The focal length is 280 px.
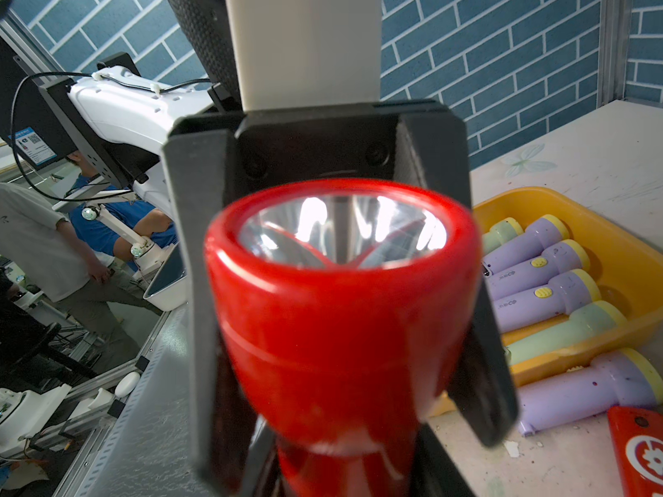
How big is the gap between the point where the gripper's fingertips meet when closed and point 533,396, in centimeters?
26.5

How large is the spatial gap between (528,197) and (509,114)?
13.63 inches

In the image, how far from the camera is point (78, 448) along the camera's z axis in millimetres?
683

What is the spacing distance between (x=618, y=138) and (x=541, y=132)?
7.39 inches

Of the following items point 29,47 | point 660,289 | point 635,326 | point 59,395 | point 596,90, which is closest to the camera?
point 635,326

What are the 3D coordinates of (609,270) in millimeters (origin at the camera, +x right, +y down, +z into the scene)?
(325, 24, 317)

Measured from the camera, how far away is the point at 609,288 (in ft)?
1.049

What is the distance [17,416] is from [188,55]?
38.07 inches

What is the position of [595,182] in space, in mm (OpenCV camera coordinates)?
(439, -102, 456)

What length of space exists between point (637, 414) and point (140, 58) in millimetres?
891

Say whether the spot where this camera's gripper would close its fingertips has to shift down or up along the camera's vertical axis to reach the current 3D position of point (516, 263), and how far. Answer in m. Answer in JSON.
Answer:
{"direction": "up", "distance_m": 0.035}

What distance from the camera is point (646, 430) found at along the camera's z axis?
21.2cm

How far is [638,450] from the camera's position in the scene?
20.6 centimetres

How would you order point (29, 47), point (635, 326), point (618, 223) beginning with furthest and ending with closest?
point (29, 47)
point (618, 223)
point (635, 326)

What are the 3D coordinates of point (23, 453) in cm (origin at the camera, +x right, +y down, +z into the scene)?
(-74.8, 46.4, 68.3)

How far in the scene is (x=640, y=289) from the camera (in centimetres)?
28.2

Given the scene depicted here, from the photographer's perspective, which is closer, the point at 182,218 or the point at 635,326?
the point at 182,218

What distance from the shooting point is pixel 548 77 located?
1.997 ft

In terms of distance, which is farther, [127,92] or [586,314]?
[127,92]

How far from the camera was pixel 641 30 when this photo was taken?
520 mm

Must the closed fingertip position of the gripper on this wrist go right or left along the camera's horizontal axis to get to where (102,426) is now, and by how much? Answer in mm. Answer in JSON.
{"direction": "left", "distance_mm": 522}

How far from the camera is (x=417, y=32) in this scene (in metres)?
0.563

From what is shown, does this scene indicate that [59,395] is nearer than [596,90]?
No

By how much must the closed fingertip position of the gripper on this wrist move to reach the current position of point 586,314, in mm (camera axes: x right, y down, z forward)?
(262, 10, 187)

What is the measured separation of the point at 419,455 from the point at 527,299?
0.335 meters

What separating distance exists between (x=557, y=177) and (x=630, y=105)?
0.771ft

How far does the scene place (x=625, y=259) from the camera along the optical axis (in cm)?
29.1
